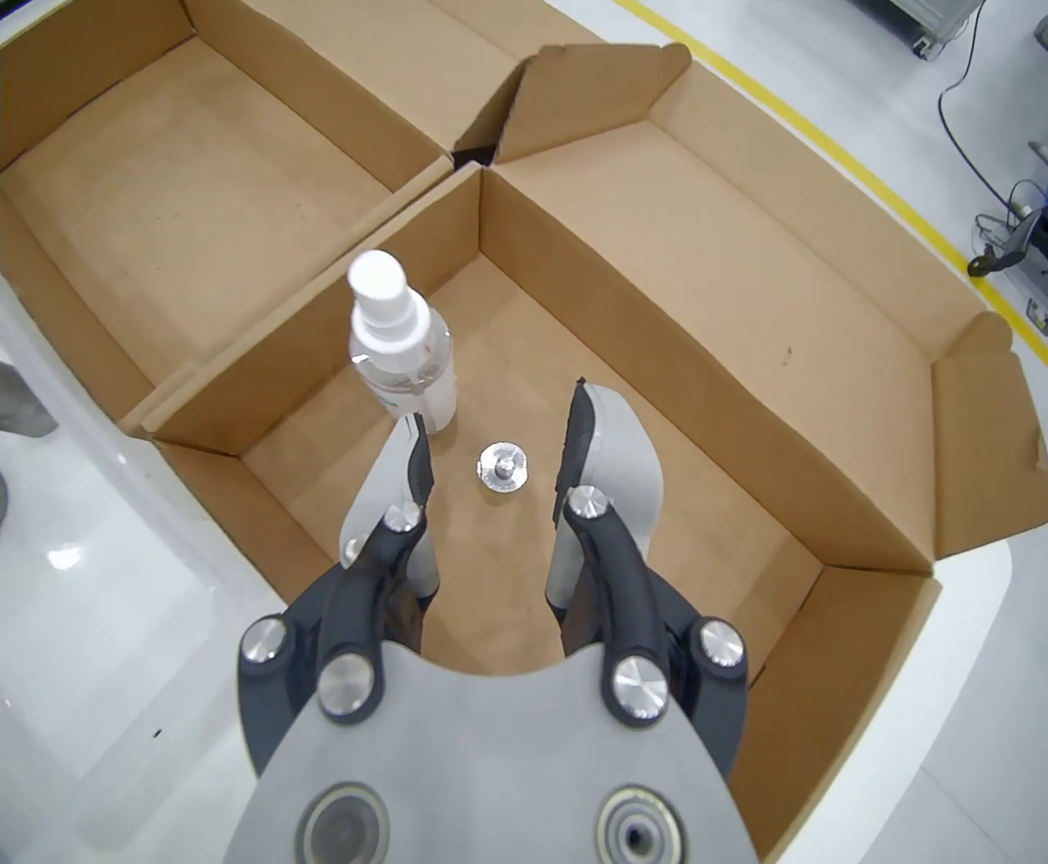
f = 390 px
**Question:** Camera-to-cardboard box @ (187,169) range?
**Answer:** 26.7cm

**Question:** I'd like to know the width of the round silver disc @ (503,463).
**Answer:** 2.8cm

